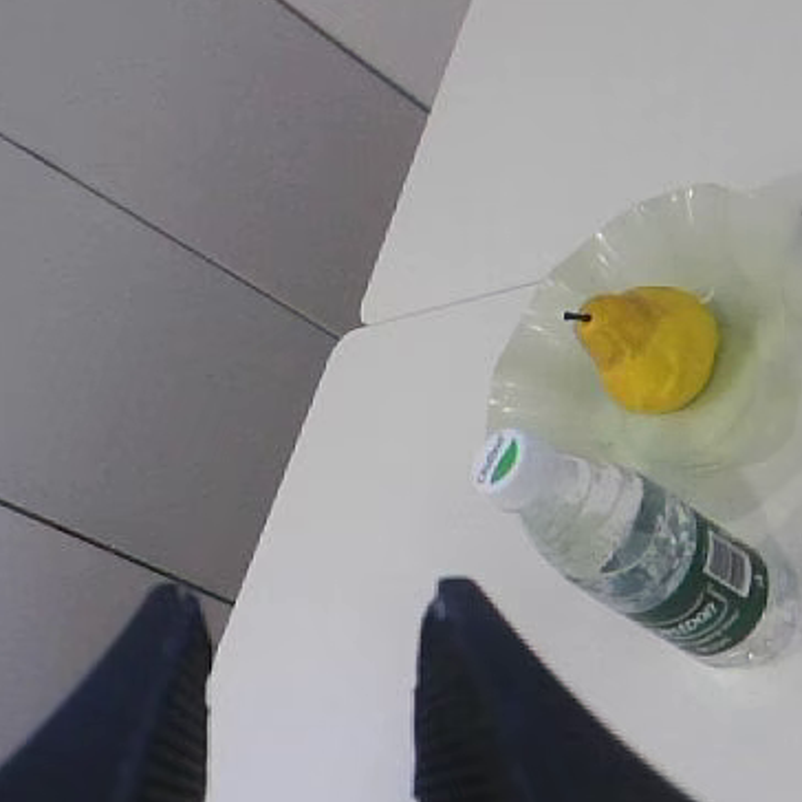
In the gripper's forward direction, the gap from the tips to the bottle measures 28.7 cm.
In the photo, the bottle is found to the right of the gripper.
